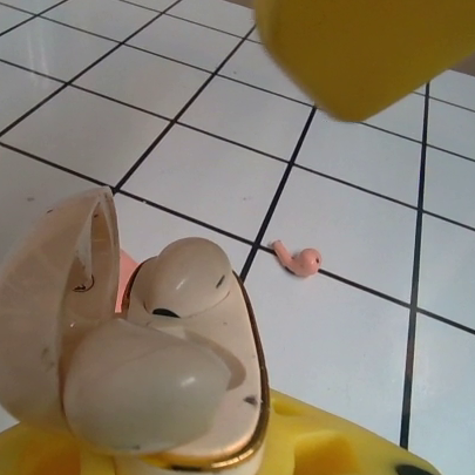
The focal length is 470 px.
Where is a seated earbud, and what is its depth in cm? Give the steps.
Pixel: (190, 279)
Edges: (153, 270), (229, 288)
Apparent size = sqrt((229 - 153)^2 + (288 - 270)^2) = 78 px
Real size: about 1.4 cm
Distance from the camera = focal length * real size / apparent size = 470 * 1.4 / 78 = 8.4 cm
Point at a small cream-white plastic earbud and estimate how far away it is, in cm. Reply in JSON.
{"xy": [143, 387], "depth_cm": 5.6}
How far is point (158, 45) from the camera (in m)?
0.47
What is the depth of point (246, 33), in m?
0.52
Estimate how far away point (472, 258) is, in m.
0.31
